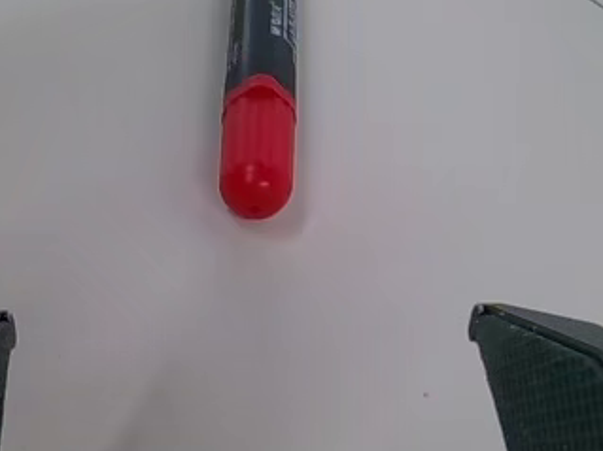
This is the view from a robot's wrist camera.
As seen in the photo, which lies farther from the camera: the spot at pixel column 137, row 382 or the spot at pixel column 263, row 234? Format: JSON
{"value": "spot at pixel column 263, row 234"}

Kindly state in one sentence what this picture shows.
The picture shows a dark marker with a red cap lying on a white surface, with dark gripper fingers partly visible at the lower edges.

Q: distance between the spot at pixel column 263, row 66 and the spot at pixel column 263, row 234 (mm)? Format: JSON
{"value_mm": 43}

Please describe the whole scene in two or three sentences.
A marker with a dark barrel and a glossy red cap rests on a white surface, with its capped end pointing toward the bottom of the image and its other end out of view. Dark, textured parts that appear to belong to the gripper are visible at the lower left and lower right edges. The surface is otherwise almost empty, apart from a few small dark marks.

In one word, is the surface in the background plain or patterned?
Plain

I want the one farther from the camera, the spot at pixel column 297, row 406 or the spot at pixel column 263, row 66. Format: JSON
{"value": "spot at pixel column 263, row 66"}

need distance the spot at pixel column 297, row 406 to the red marker at column 261, row 59
I need it in mm. Format: JSON
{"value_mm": 89}

